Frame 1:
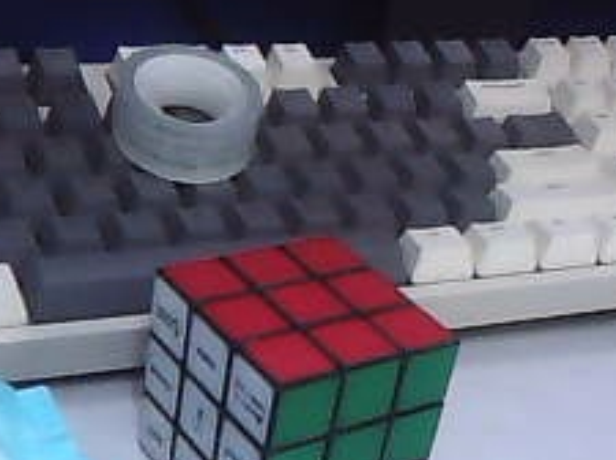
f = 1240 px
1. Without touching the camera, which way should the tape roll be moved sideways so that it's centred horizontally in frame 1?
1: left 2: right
2
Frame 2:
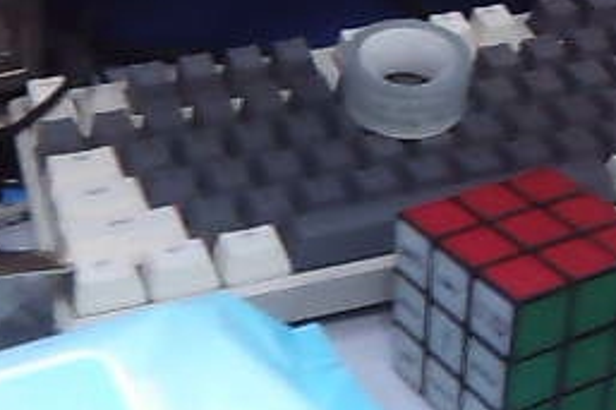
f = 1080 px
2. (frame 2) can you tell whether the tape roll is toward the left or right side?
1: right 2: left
1
